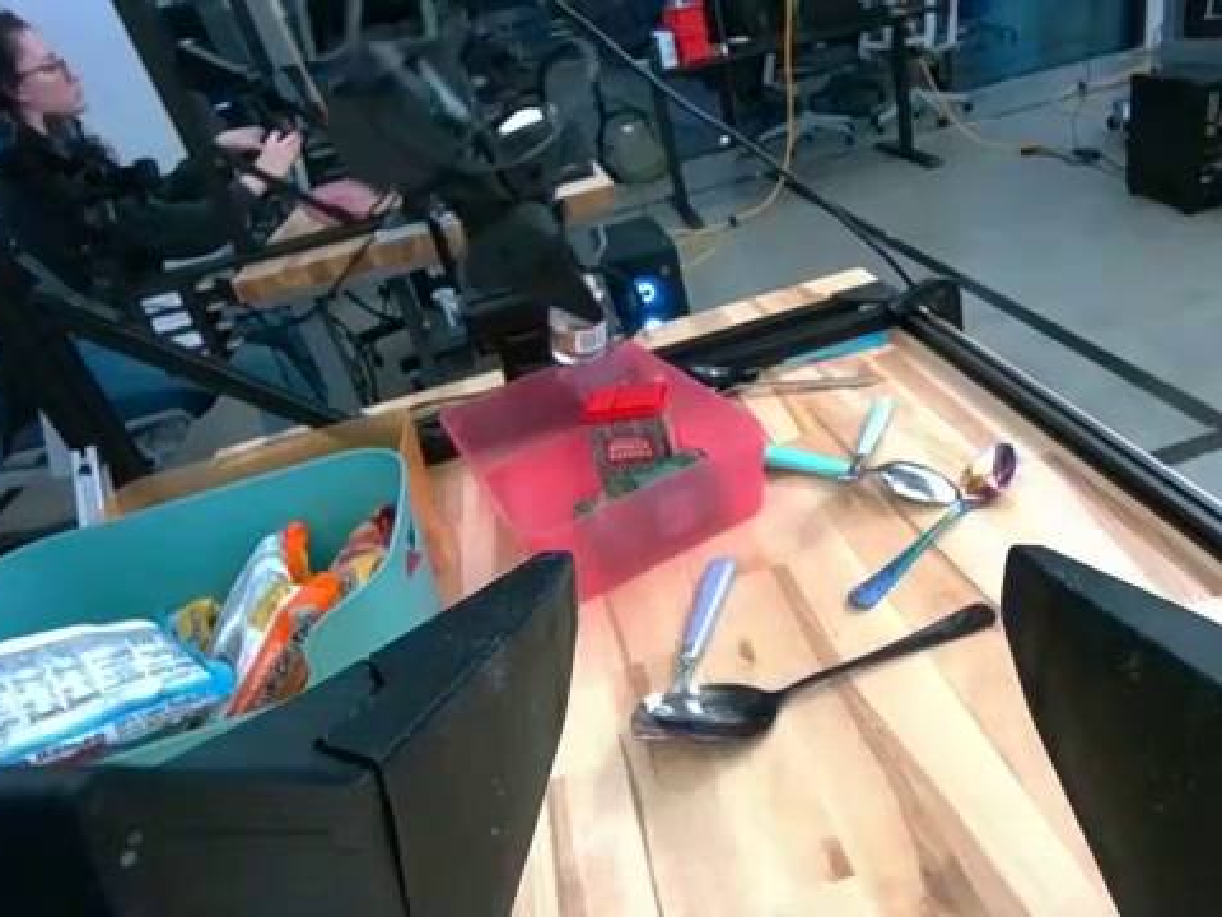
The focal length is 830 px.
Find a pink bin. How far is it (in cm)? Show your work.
Location: (518, 431)
Opposite edges: (500, 515), (721, 401)
Span in the image = sqrt((721 - 500)**2 + (515 - 401)**2) = 249 px
Physical span ~ 20.5 cm
Depth = focal length * physical span / span in the image = 830 * 20.5 / 249 = 68.3 cm
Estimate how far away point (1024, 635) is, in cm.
11.1
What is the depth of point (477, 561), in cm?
62.9
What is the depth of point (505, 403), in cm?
74.2
